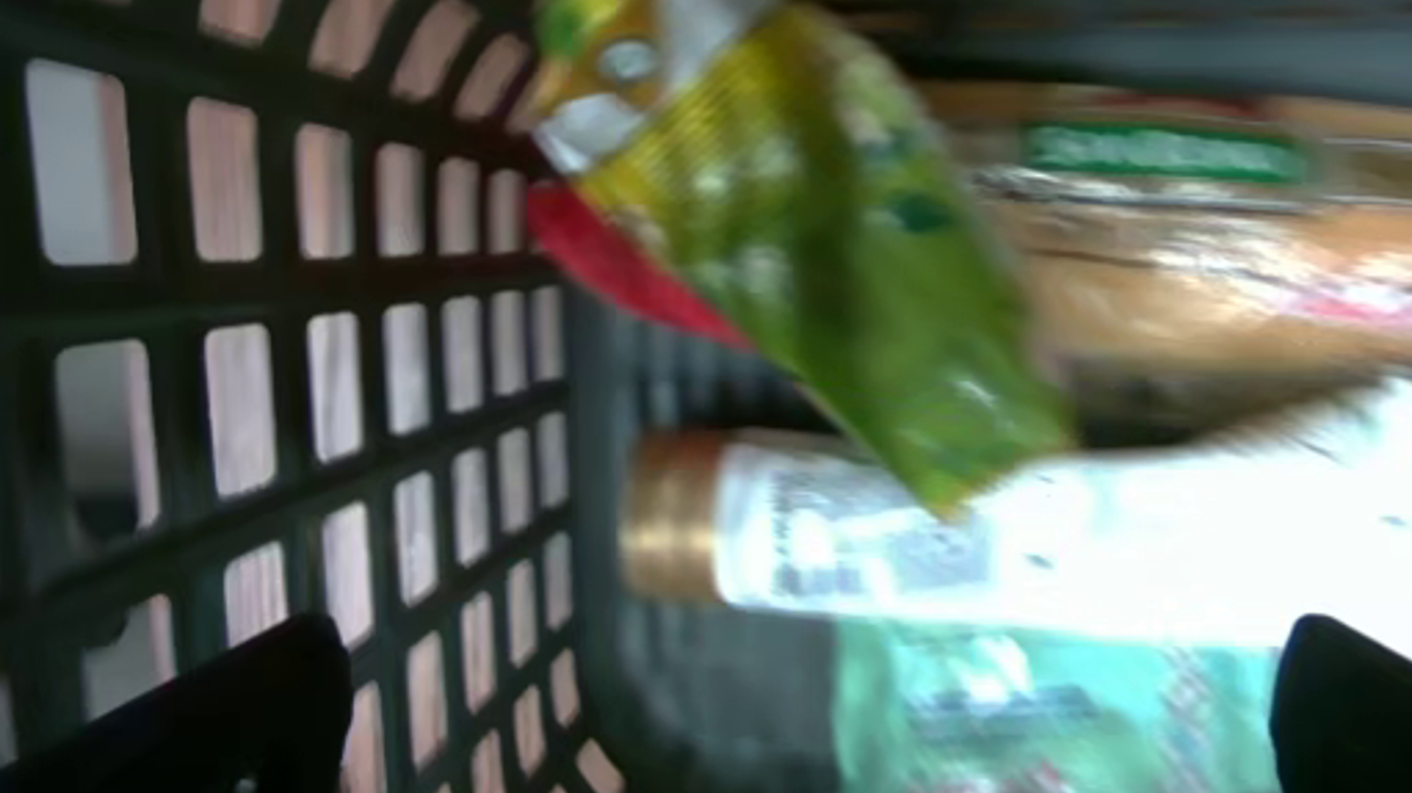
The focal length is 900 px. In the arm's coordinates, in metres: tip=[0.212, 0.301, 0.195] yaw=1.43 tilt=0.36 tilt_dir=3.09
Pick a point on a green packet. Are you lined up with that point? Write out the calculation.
Green packet: pixel (822, 239)
Spot straight below the gripper: (813, 408)
Gap right in the image: about 0.002 m
Gap up in the image: about 0.048 m
Image right, in the arm's axes = (cos(yaw), sin(yaw)) = (cos(1.43), sin(1.43)) = (0.140, 0.990)
Image up, in the arm's axes = (-sin(yaw), cos(yaw)) = (-0.990, 0.140)
Move = gap right * image right + gap up * image up = 0.002 * (0.140, 0.990) + 0.048 * (-0.990, 0.140) = (-0.047, 0.009) m
New position = tip + move = (0.212, 0.301) + (-0.047, 0.009) = (0.165, 0.310) m
Distance to move = sqrt((-0.047)^2 + 0.009^2) = 0.048 m
Lined up (within 0.02 m)? 0.048 >= 0.02, so no
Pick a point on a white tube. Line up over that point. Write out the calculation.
White tube: pixel (1015, 542)
Spot straight below the gripper: (813, 408)
Gap right in the image: about 0.054 m
Gap up in the image: about -0.029 m
Image right, in the arm's axes = (cos(yaw), sin(yaw)) = (cos(1.43), sin(1.43)) = (0.140, 0.990)
Image up, in the arm's axes = (-sin(yaw), cos(yaw)) = (-0.990, 0.140)
Move = gap right * image right + gap up * image up = 0.054 * (0.140, 0.990) + (-0.029) * (-0.990, 0.140) = (0.036, 0.049) m
New position = tip + move = (0.212, 0.301) + (0.036, 0.049) = (0.248, 0.350) m
Distance to move = sqrt(0.036^2 + 0.049^2) = 0.061 m
Lined up before the move (within 0.02 m)? 0.061 >= 0.02, so no
